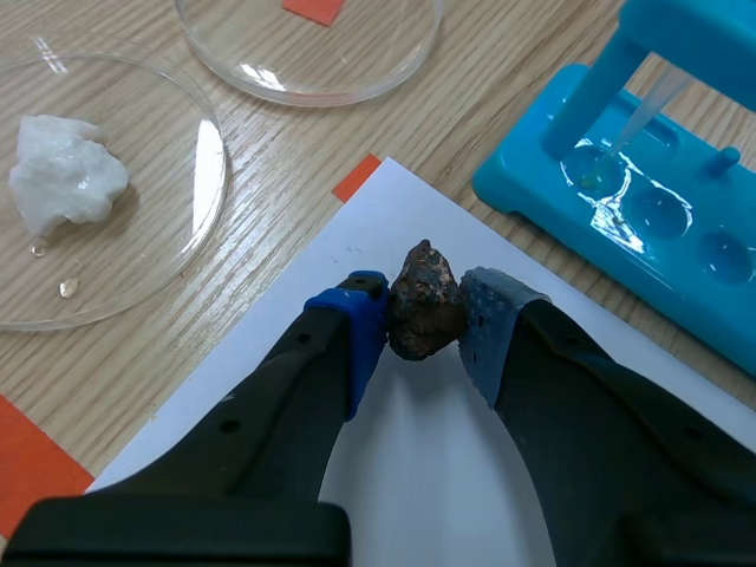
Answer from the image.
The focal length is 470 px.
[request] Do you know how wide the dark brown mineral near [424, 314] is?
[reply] 20 mm
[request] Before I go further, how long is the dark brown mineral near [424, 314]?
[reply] 31 mm
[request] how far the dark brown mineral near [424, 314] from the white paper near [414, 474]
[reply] 40 mm
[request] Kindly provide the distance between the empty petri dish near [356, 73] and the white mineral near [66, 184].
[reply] 94 mm
